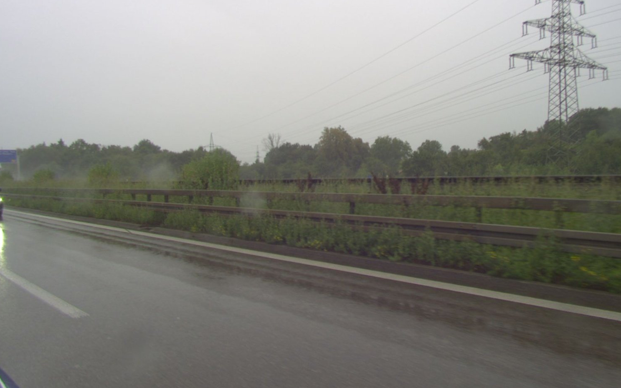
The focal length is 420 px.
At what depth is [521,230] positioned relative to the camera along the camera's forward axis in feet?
19.7

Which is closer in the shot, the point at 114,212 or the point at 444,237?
the point at 444,237

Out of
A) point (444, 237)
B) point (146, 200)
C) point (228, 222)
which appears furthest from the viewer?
point (146, 200)

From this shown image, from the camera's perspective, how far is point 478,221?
6.61 m

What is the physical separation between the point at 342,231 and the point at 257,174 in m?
6.61

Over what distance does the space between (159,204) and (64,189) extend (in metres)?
8.28

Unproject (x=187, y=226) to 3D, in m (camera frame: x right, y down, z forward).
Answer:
(-3.48, 0.89, 12.06)

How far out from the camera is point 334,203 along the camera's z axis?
29.3 feet

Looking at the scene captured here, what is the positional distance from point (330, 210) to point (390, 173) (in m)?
1.49

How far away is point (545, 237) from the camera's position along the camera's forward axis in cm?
571

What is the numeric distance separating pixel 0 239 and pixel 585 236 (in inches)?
516

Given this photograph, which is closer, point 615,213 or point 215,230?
point 615,213

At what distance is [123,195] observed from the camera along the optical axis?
629 inches

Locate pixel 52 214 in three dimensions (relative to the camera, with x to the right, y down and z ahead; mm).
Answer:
(-11772, 909, 19692)

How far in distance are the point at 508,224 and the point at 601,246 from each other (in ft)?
3.91

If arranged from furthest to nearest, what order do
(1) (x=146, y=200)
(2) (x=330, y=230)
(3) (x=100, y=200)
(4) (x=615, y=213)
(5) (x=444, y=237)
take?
(3) (x=100, y=200)
(1) (x=146, y=200)
(2) (x=330, y=230)
(5) (x=444, y=237)
(4) (x=615, y=213)

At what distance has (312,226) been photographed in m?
8.87

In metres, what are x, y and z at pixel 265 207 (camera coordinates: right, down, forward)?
(-1.10, 0.31, 10.32)

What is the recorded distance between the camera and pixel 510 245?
6171 mm

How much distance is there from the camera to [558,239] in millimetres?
5565

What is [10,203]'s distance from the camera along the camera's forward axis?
87.8 ft

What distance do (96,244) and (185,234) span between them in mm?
8494
